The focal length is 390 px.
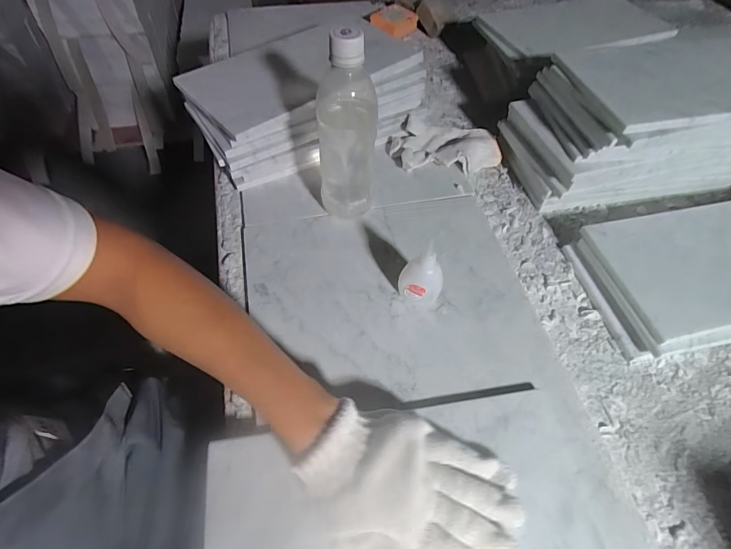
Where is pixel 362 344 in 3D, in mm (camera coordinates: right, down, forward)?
(-3, 71, 402)

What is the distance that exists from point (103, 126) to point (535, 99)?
1.62 m

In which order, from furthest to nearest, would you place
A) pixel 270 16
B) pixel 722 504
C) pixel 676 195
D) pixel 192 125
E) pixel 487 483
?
pixel 192 125
pixel 270 16
pixel 676 195
pixel 722 504
pixel 487 483

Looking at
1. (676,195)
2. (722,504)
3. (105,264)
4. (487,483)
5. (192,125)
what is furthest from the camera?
(192,125)

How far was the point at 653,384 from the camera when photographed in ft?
1.32

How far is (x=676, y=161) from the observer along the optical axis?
50.2 centimetres

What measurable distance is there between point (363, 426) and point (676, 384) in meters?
0.34

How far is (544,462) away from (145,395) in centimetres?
40.0

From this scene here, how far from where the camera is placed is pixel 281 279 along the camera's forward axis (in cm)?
44.3

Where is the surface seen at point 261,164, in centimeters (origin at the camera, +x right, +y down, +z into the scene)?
(-13.4, -14.2, 50.5)

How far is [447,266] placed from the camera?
0.46 meters

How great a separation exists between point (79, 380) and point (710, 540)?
0.62 m

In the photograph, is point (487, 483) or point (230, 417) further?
point (230, 417)

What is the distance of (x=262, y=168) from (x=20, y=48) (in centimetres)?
153.0

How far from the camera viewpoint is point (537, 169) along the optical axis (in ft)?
1.72

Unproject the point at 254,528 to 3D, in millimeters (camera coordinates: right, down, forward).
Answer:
(-86, 197, 304)

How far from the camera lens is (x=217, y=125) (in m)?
0.47

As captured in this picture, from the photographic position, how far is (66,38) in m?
1.37

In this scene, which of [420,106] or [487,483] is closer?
[487,483]

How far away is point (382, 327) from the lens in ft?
1.35

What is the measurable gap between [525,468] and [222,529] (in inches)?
9.87

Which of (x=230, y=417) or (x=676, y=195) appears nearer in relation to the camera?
(x=230, y=417)

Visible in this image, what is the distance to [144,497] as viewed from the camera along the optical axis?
355 mm
